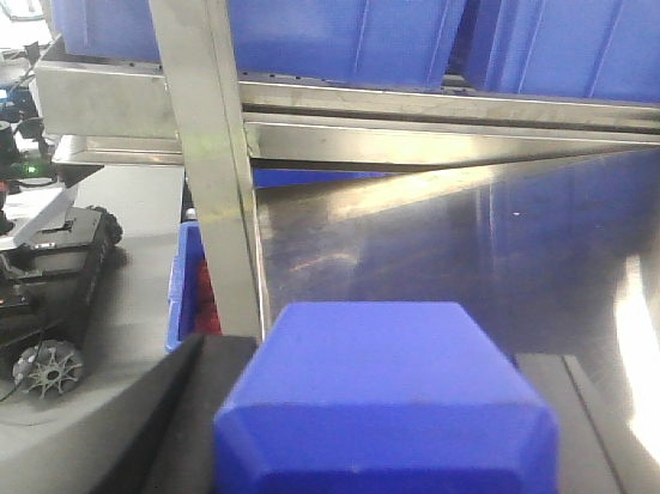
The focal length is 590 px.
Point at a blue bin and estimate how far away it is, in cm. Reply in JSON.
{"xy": [379, 427], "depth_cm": 7.2}
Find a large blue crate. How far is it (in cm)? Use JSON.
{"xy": [363, 42], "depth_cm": 68.9}
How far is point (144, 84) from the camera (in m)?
0.581
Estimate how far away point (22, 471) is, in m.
0.070
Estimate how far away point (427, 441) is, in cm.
7.1
